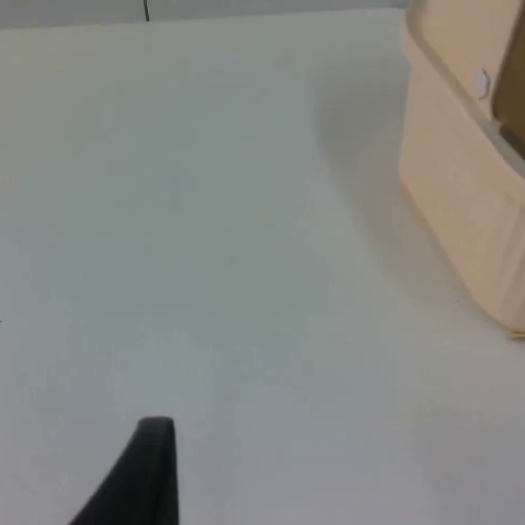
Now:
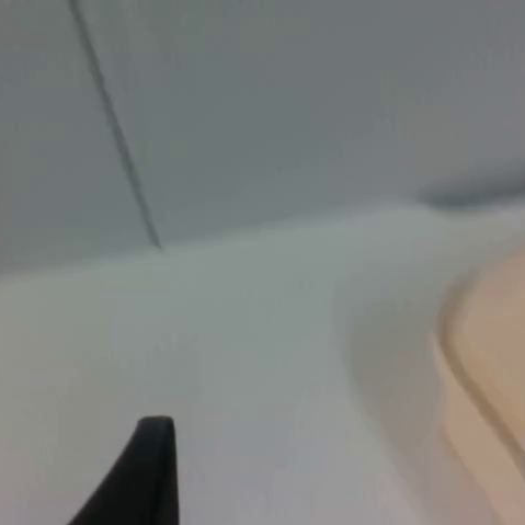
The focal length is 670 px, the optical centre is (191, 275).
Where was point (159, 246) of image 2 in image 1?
[149, 21]
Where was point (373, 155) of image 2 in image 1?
out of view
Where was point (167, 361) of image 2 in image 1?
[141, 105]
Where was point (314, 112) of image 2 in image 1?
out of view
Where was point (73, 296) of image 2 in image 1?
[58, 54]
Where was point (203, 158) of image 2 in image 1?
out of view
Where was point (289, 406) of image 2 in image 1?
[254, 144]
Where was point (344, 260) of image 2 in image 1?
[329, 50]
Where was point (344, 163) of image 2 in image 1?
out of view
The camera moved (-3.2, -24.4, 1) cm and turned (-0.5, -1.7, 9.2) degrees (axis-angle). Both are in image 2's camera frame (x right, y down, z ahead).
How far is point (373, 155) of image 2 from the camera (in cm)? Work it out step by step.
In image 1: out of view, so can't triangulate
Estimated depth: about 66.2 cm
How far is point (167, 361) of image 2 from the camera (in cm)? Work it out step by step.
In image 1: (141, 105)
Lens distortion: small
Corrected for the turn = (141, 105) rotated by (0.5, 1.7, -9.2) degrees = (134, 108)
Shift in y = 108 - 361 = -253 px
Pixels from centre = 108 - 275 = -167 px
Depth = (focal length * move down - pixels from centre * move ahead) / shift = (670 * (-24.4) - (-167) * 1) / (-253) = (-16348 - (-167)) / (-253) = -16181 / (-253) = 64.0 cm
